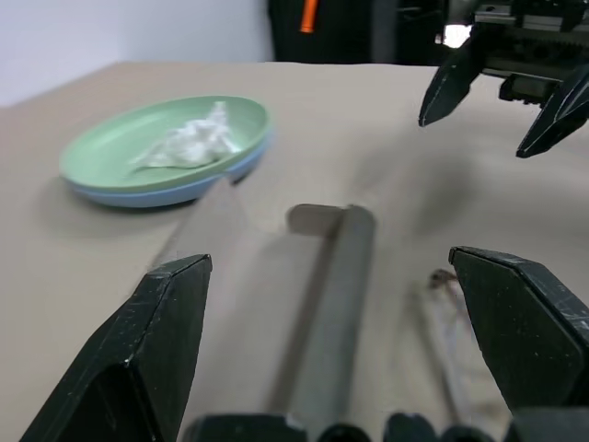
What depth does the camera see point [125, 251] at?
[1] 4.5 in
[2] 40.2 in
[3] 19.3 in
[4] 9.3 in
4
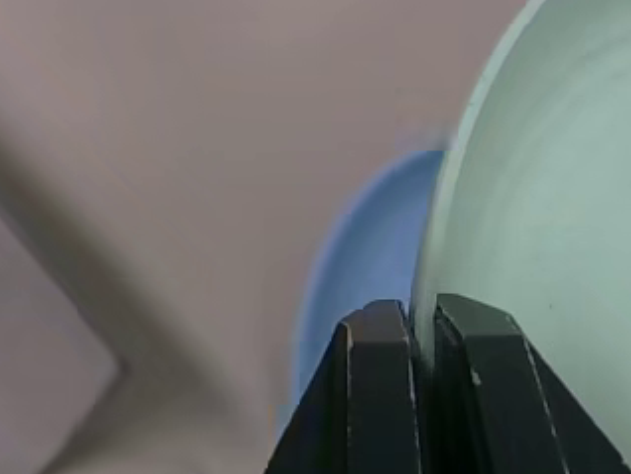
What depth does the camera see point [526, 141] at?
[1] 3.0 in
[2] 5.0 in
2
